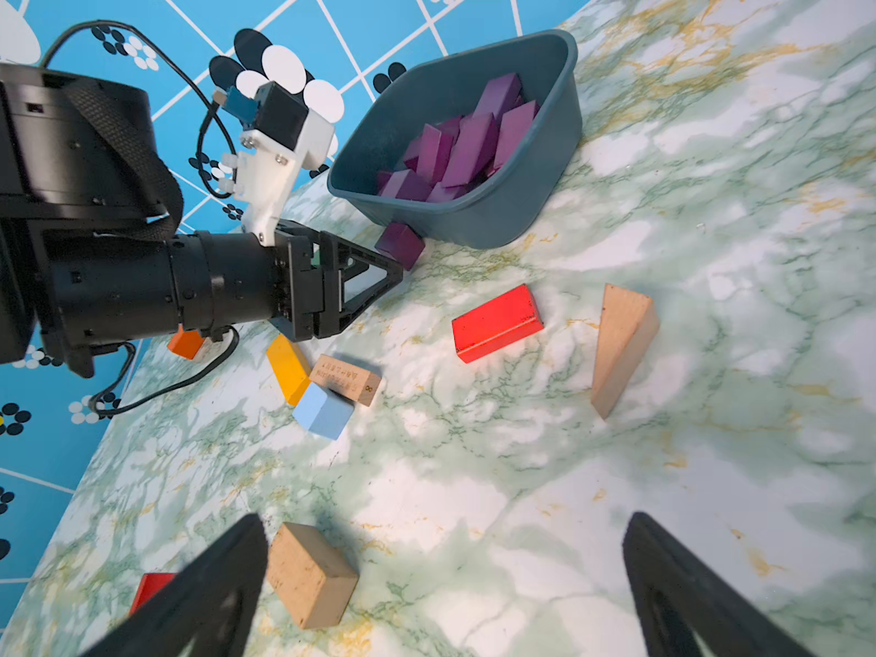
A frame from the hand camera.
Which horizontal direction does the tan wedge take toward the tan block located at <312, 572> in this image, right or left? left
Assuming the tan block located at <312, 572> stays put, should the tan wedge be carried down or up in the picture to reach it? down
